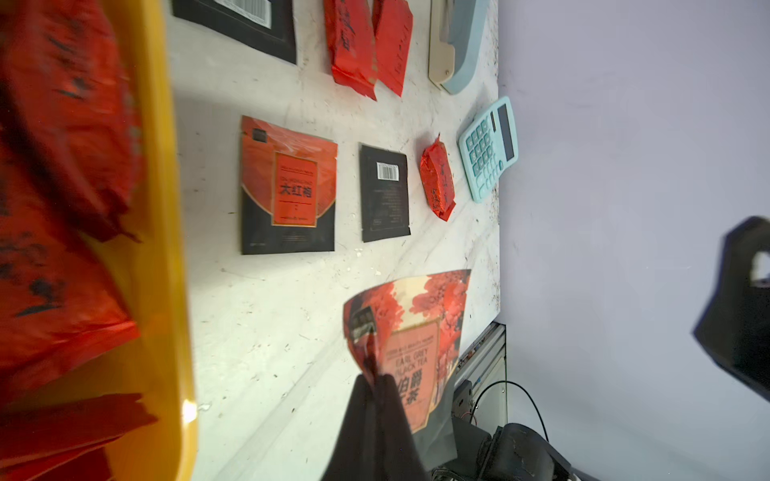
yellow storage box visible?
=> Yes
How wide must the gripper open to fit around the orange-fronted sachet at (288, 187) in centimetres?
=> 7.6 centimeters
